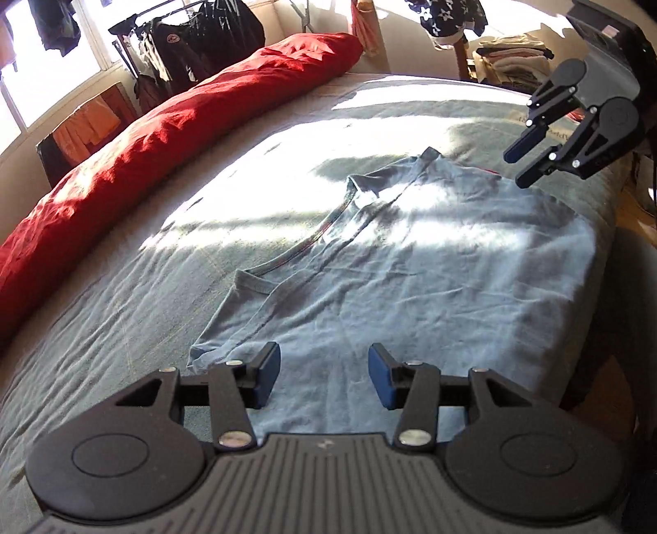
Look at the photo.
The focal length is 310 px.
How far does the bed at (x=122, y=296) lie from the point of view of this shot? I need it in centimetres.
The depth is 40.4 centimetres.
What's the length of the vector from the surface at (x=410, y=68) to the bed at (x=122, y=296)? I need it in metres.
2.021 metres
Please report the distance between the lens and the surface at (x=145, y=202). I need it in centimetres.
It's 61.3 centimetres away.
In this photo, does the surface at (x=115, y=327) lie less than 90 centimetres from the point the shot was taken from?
Yep
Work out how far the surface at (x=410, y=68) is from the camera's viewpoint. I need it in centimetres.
It's roughly 159.3 centimetres from the lens.
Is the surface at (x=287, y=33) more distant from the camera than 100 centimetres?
Yep
